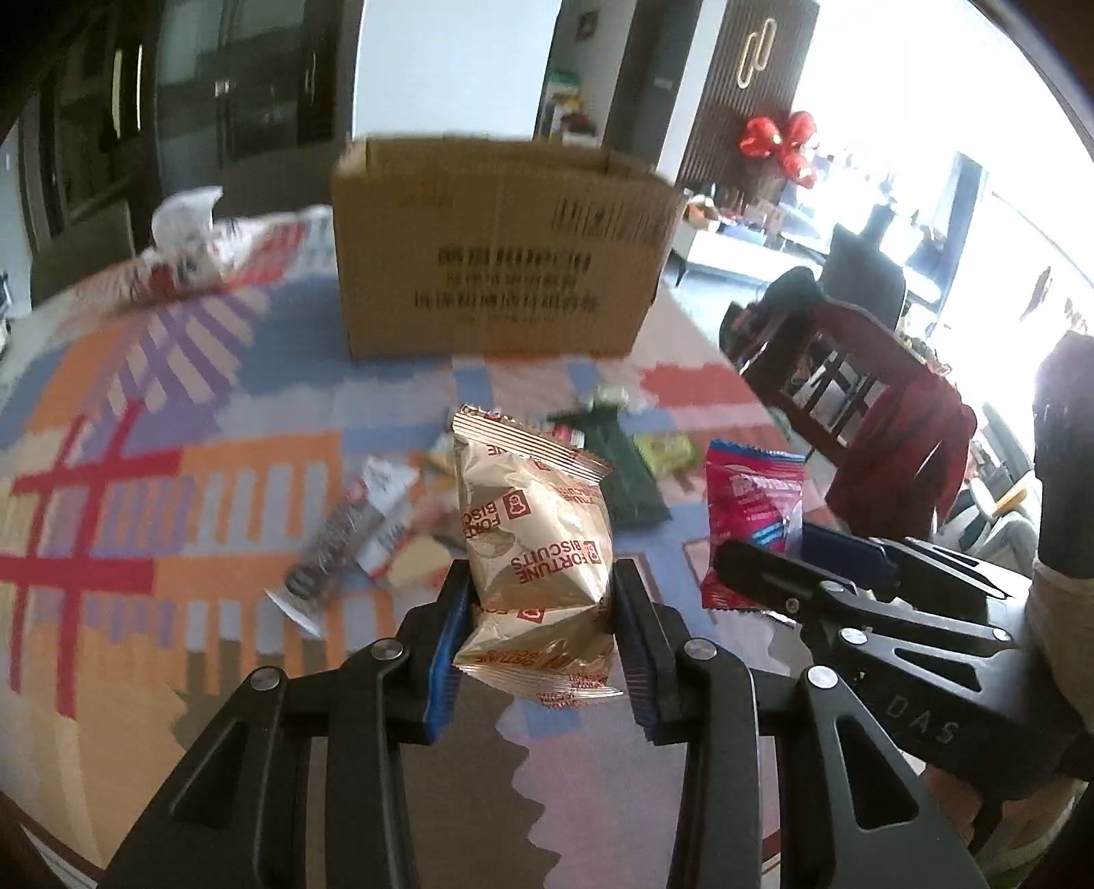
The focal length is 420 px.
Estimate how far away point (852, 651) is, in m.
0.066
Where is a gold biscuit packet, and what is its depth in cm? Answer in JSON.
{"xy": [533, 513], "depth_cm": 10.0}
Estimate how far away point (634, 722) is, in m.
0.171
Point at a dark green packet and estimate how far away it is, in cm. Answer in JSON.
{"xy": [632, 495], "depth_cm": 24.4}
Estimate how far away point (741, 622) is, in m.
0.211
